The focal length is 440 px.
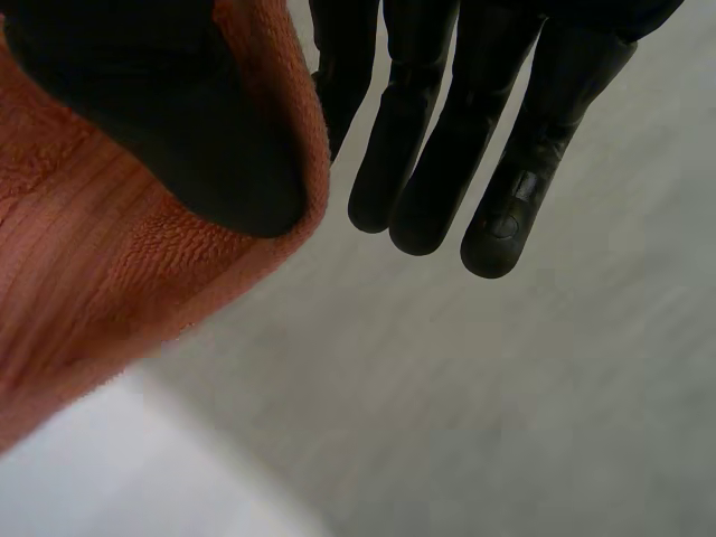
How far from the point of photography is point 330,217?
571 mm

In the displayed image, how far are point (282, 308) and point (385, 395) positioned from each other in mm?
181

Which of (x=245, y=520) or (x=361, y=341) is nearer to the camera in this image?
(x=245, y=520)

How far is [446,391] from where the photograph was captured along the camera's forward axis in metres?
0.589

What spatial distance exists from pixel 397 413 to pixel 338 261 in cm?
22.1

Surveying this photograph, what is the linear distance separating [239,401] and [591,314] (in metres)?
0.480

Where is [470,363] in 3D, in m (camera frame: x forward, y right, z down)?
(0.584, 0.154, 0.130)

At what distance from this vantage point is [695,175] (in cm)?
54.4

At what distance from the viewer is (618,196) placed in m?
0.553

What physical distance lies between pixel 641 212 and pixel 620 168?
2.44 inches

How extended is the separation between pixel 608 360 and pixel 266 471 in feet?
1.569

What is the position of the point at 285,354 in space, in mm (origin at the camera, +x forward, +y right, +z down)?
(591, -91, 119)

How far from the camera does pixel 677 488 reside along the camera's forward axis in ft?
1.939

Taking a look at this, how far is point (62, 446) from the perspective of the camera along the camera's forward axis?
1.303 ft

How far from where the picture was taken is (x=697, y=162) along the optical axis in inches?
21.36

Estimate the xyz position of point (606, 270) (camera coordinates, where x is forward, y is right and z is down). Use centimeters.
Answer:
(56.2, 32.5, 0.7)

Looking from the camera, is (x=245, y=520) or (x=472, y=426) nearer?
(x=245, y=520)

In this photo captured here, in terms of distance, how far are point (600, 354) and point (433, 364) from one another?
0.716 ft

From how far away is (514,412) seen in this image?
0.588 meters

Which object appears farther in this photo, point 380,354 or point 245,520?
point 380,354

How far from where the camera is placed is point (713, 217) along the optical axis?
548mm
